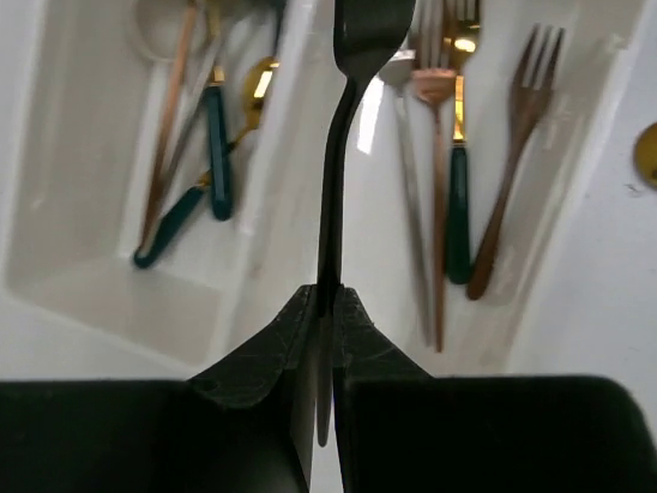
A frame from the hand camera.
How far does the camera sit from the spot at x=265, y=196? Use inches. 8.9
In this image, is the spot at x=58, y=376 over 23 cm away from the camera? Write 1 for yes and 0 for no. 1
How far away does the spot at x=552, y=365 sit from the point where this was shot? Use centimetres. 29.5
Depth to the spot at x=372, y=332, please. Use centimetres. 10.2
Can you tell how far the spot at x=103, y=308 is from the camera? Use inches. 11.0
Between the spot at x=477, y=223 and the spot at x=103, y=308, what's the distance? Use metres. 0.231
